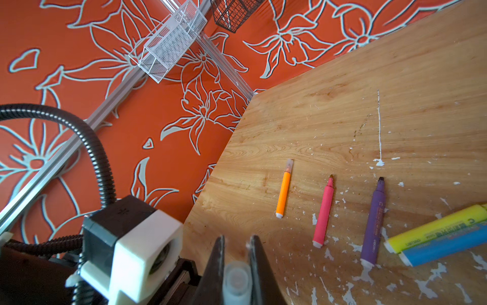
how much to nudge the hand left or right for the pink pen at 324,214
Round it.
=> That's 15 centimetres to the right.
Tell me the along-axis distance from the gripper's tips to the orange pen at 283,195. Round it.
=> 23 centimetres from the fingertips.
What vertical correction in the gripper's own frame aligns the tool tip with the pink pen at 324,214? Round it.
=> The gripper's vertical error to the pink pen at 324,214, expressed in its own frame, is 14 centimetres down.
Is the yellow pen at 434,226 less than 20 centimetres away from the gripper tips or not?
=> No.
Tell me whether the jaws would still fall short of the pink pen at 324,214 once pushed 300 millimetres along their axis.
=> No.
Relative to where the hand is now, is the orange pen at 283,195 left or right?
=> I'd say right.
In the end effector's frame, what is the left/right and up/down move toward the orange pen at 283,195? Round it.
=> Shift 10 centimetres to the right and 17 centimetres down.
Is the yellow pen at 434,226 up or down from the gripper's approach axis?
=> You'd move down.
